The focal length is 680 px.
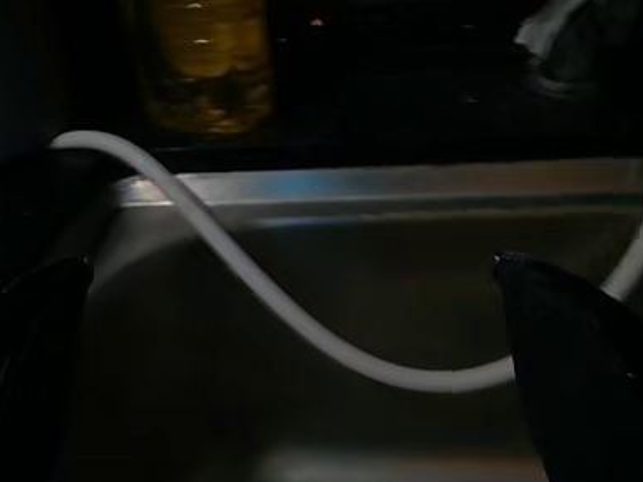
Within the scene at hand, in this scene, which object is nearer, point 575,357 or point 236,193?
point 575,357

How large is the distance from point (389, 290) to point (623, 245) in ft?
0.404

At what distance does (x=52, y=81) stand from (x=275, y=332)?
0.199m

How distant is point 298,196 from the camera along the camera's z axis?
38.2 centimetres

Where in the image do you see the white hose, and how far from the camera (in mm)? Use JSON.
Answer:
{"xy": [253, 285], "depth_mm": 369}

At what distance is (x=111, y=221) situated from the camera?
37.8 centimetres

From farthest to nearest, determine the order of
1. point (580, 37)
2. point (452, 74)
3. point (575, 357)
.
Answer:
point (452, 74) → point (580, 37) → point (575, 357)

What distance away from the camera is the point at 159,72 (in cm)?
40.5

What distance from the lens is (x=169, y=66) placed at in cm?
40.1

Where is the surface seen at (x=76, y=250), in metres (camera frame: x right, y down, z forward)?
(-0.128, 0.005, 0.346)

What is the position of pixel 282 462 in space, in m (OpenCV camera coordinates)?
(-0.027, 0.142, 0.455)

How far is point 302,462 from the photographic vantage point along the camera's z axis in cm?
45.6

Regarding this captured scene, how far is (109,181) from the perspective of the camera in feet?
1.275

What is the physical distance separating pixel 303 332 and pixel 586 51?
0.214m

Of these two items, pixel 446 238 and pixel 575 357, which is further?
pixel 446 238

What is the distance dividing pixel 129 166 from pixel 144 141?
20mm

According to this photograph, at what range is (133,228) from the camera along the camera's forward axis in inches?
14.74

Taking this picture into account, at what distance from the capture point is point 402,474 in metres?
0.457
